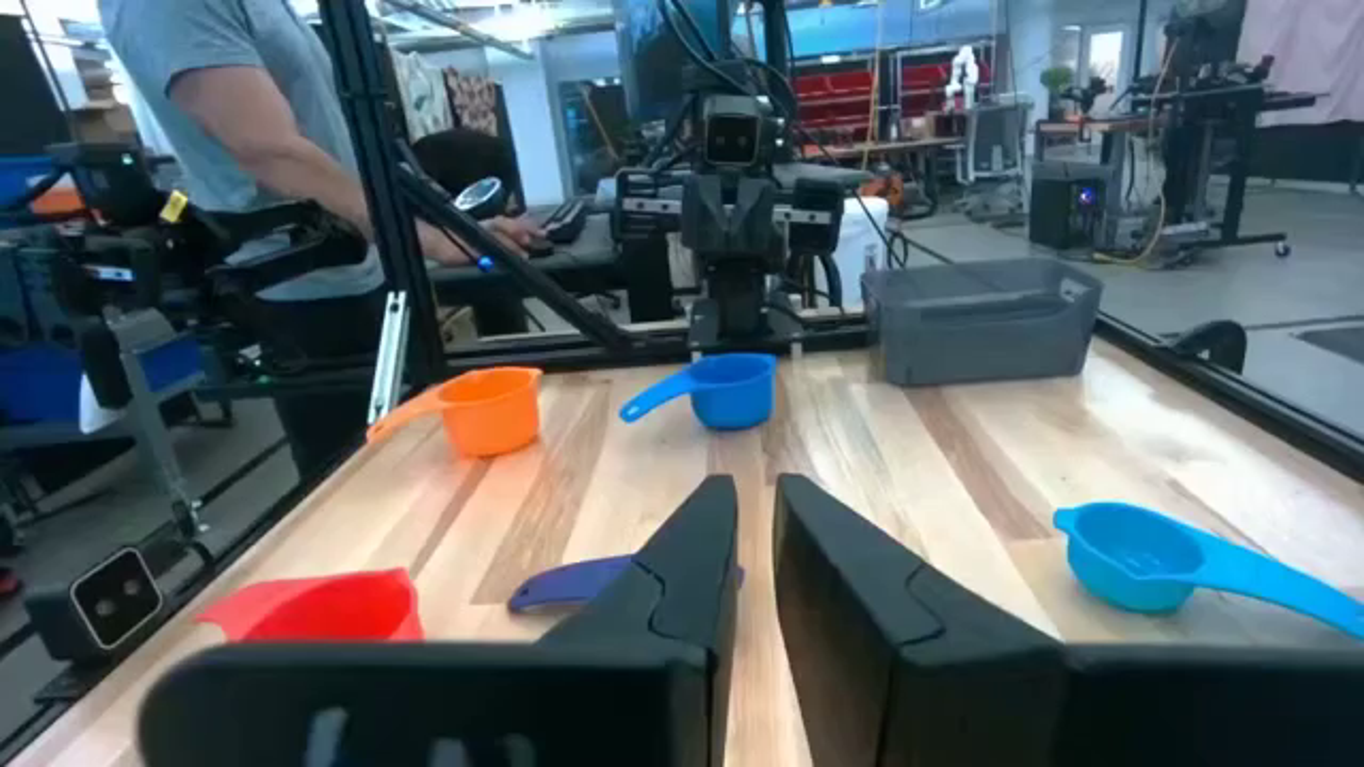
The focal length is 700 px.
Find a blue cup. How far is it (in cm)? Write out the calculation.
Pixel: (727, 382)
Opposite edges: (642, 392), (772, 392)
Size in pixels = 772 − 642 = 130 px
True size ≈ 10.8 cm
Distance from the camera = focal length × true size ÷ size in pixels = 700 × 10.8 ÷ 130 = 58.2 cm
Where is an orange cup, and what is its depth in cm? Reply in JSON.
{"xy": [484, 403], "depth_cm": 56.7}
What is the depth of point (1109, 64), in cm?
419.8
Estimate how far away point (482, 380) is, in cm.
63.7
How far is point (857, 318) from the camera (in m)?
0.790
